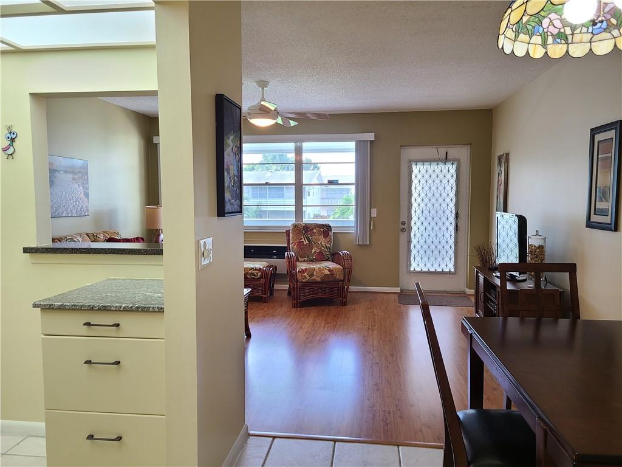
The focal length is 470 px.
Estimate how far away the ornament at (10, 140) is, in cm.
248.3
